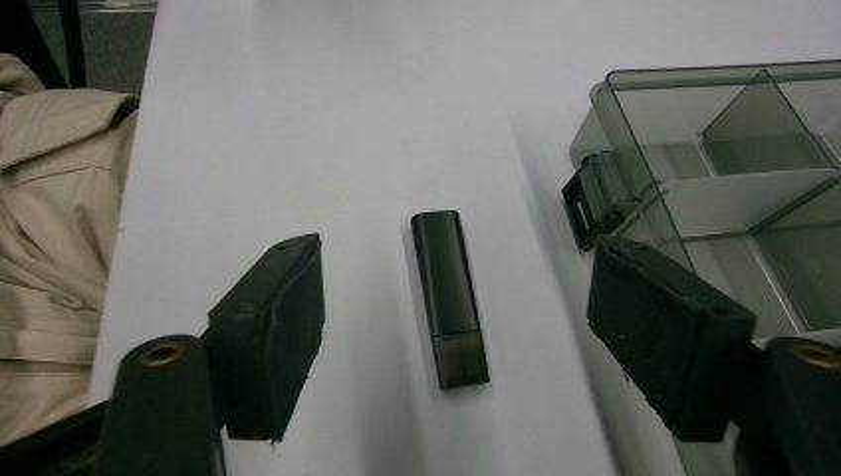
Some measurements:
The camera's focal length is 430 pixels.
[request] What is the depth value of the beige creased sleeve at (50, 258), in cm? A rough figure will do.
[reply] It's 22 cm away.
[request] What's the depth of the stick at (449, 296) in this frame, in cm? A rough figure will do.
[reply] 14 cm from the camera.
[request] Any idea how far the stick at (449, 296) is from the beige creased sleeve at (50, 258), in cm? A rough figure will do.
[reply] Roughly 21 cm.
